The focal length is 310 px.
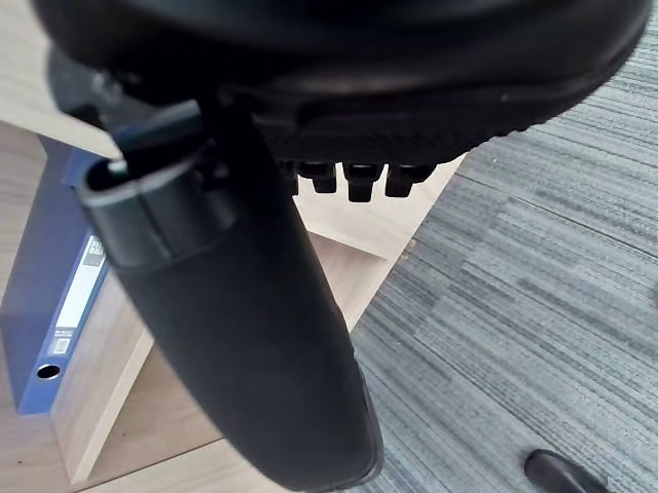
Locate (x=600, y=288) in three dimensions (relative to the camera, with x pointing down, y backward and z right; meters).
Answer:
(0.060, -0.474, 0.407)

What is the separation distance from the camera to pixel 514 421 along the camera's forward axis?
1.668 ft

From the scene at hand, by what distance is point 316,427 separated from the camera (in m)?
0.064

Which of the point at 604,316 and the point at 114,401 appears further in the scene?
the point at 604,316

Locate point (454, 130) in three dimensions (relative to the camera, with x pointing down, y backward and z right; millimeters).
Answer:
(-23, -60, 23)

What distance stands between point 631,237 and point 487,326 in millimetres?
249

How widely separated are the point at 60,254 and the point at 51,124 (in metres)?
0.284

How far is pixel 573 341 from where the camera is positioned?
0.483m

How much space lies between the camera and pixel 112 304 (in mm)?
361

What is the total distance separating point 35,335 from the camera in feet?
1.282

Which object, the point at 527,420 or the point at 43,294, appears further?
the point at 527,420

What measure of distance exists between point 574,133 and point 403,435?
2.054 ft

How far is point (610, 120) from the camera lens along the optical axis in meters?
0.496

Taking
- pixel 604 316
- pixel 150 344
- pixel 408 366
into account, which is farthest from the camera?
pixel 408 366

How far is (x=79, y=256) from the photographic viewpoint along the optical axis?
0.357 meters

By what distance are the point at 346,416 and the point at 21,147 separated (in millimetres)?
612

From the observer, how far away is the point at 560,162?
1.726 feet

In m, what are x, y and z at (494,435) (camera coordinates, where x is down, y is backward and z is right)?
(0.315, -0.521, 0.267)

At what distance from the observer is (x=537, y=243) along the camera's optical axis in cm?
52.8

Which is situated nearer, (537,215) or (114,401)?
(114,401)

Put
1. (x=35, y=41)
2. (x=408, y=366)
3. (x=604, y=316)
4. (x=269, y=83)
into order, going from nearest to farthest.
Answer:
(x=269, y=83) < (x=35, y=41) < (x=604, y=316) < (x=408, y=366)

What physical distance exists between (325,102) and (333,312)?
39 mm

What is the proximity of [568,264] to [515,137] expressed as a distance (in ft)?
0.804
